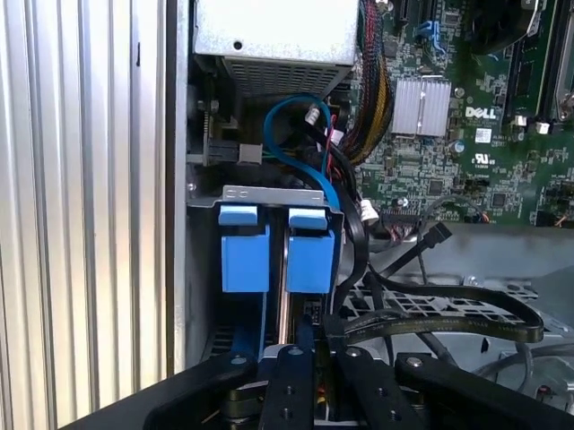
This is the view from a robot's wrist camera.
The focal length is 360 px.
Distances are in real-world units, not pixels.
1. How far do you reckon pixel 201,62 is from pixel 47,256?
25.3 cm
2. Could you check if pixel 47,256 is closer to the camera than 60 cm? Write 1 for yes and 0 for no.
1
3. Does pixel 95,381 sit beyond the 10 cm mark from the camera? Write 1 for yes and 0 for no.
1
4. From the camera, how far is pixel 53,414?
32.7 cm
5. Distance of pixel 429,67 from the lens?
28.0 cm
6. Could you figure out which of pixel 214,169 and pixel 2,216 is farther away?
pixel 2,216
7. how far away is pixel 201,62 from the camera in this shot
14.4 cm
